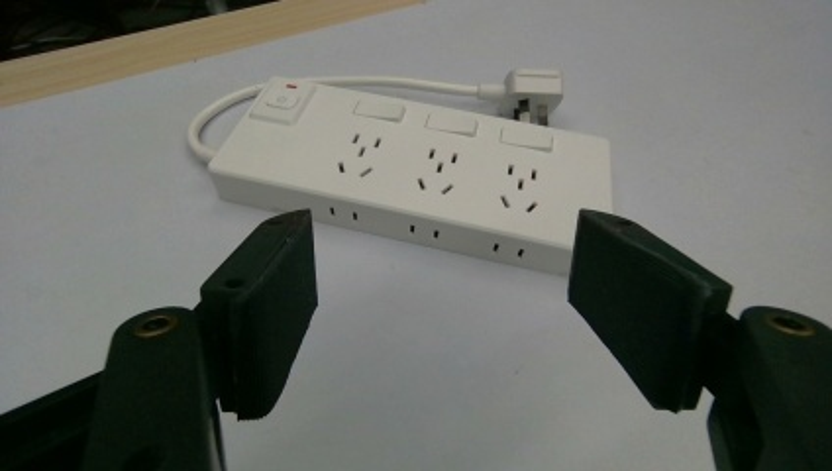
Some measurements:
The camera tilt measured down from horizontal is 55 degrees.
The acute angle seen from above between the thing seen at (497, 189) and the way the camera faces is 78 degrees.
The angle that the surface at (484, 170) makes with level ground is 0 degrees.
